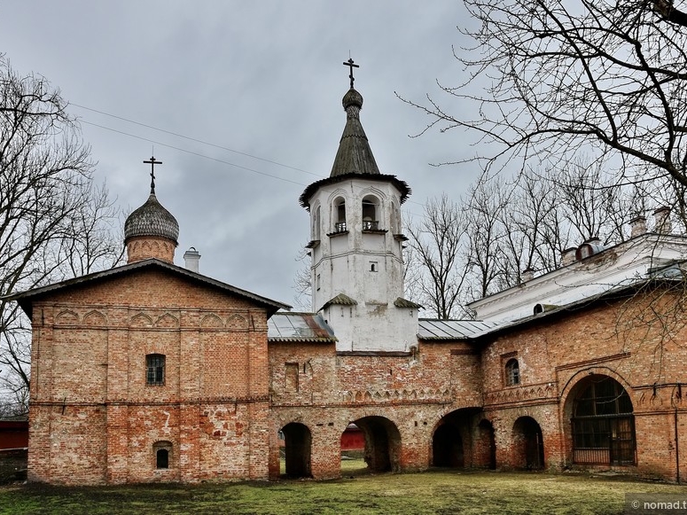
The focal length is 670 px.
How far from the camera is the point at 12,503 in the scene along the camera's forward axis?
13365 mm

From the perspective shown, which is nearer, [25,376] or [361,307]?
[361,307]

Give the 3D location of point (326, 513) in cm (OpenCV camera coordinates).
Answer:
(-30, 459, 1207)

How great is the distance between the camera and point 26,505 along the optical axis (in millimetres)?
13169

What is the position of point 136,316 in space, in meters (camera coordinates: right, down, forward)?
(-5.58, 1.60, 18.28)

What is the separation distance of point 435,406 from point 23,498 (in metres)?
12.3

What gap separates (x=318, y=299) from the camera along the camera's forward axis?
2318cm

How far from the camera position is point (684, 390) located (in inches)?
593

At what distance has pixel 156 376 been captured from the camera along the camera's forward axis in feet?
59.8

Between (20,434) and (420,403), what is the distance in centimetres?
1717

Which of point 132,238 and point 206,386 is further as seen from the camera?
point 132,238

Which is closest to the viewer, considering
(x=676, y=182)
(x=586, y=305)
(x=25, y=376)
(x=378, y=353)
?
(x=676, y=182)

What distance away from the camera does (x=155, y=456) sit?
17.7m

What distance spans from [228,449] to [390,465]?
20.7 feet

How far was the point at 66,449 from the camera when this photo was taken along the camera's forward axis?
1705 centimetres

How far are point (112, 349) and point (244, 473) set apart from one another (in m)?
4.79

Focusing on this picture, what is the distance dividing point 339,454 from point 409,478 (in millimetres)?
2388

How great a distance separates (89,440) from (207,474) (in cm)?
312

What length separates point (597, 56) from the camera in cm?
560

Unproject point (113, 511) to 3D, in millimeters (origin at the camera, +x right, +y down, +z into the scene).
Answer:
(-4280, 4729, 12679)

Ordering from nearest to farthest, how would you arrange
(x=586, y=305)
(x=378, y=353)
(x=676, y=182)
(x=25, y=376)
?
(x=676, y=182) < (x=586, y=305) < (x=378, y=353) < (x=25, y=376)

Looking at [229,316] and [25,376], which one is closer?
[229,316]

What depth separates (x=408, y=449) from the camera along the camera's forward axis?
69.6ft
